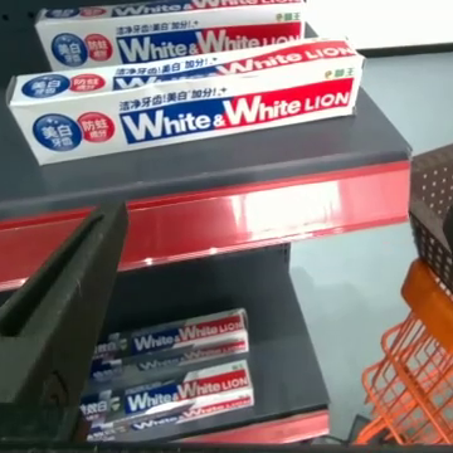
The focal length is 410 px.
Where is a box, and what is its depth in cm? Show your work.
Location: (142, 32)
Edges: (40, 40), (301, 20)
Size in pixels = √((301 - 40)² + (40 - 20)²) = 262 px
True size ≈ 20.9 cm
Distance = focal length · true size / size in pixels = 410 · 20.9 / 262 = 32.7 cm
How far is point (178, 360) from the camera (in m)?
0.592
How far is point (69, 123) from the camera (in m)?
0.252
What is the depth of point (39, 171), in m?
0.260
